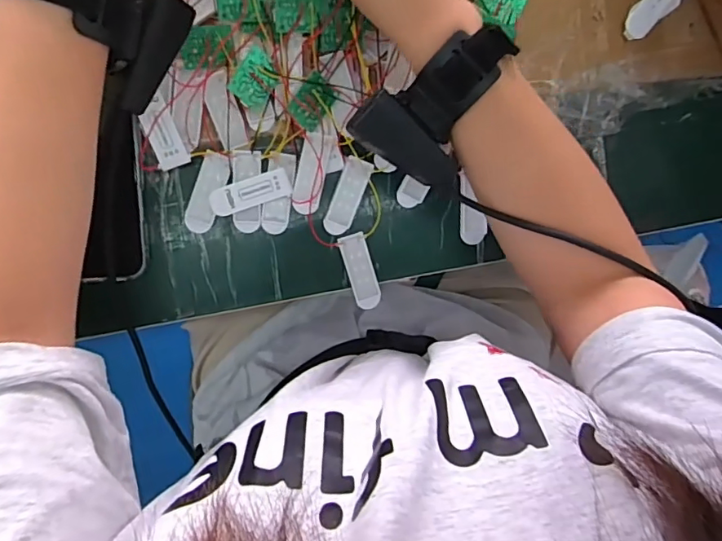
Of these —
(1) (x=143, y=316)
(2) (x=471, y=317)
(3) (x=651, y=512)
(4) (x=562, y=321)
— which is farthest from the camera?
(2) (x=471, y=317)

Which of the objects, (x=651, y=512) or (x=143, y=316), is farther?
(x=143, y=316)

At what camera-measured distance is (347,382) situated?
1.051ft

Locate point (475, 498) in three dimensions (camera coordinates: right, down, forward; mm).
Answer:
(50, 100, 228)

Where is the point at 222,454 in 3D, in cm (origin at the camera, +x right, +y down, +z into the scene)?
(-7.0, 9.3, 26.1)

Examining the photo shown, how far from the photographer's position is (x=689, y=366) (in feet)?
0.863

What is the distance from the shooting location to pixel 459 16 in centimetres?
29.3

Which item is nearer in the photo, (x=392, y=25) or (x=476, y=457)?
(x=476, y=457)

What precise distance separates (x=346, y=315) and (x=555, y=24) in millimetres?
289

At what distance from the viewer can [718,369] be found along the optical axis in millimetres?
267

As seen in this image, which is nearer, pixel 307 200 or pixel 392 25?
pixel 392 25

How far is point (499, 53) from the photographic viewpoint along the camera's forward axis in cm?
29.7

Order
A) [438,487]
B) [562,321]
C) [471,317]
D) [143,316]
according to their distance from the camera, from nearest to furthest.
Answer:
[438,487], [562,321], [143,316], [471,317]

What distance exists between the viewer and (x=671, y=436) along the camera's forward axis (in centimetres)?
24.6

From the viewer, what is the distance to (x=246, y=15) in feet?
1.111

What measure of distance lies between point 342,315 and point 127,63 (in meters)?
0.269

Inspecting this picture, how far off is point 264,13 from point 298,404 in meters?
0.252

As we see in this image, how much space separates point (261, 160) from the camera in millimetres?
373

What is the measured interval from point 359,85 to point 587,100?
0.601 feet

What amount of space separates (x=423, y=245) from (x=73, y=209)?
0.242 m

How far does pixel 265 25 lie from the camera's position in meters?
0.344

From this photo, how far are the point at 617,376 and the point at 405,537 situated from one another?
15.3 centimetres

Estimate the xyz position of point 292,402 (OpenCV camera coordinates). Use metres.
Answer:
(-0.037, 0.072, 0.283)
